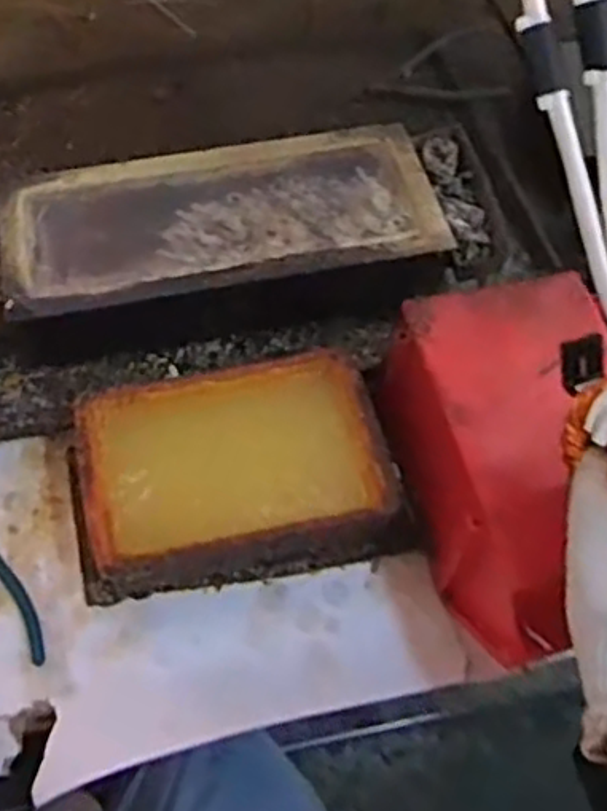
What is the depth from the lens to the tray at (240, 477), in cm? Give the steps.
Opposite edges: (76, 511), (389, 452)
Real size across the line of sight ~ 22.2 cm
Size in the image = sqrt((389 - 76)**2 + (511 - 452)**2) = 319 px
Focal length ~ 910 px
Distance from the camera = focal length * real size / size in the image = 910 * 22.2 / 319 = 63.3 cm
